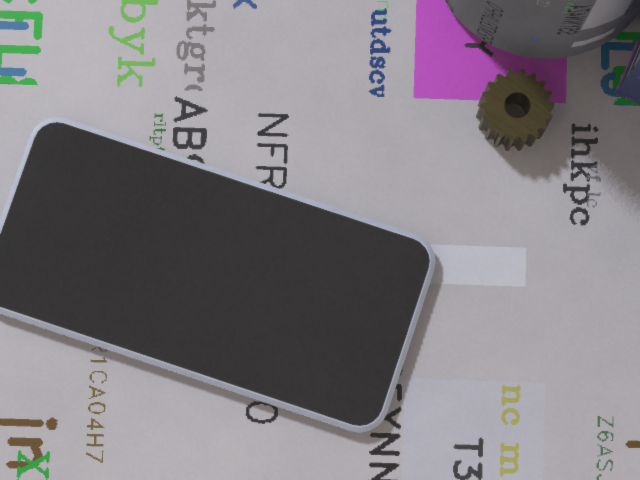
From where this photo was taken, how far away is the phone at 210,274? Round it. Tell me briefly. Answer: About 72 cm.
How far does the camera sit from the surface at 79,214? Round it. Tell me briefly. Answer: It's 72 cm away.
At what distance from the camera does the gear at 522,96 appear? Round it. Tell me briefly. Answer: Somewhere near 72 cm.
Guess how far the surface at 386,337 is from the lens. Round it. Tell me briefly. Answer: Its depth is about 72 cm.
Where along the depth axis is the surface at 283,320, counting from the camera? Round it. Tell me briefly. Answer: Close to 72 cm.
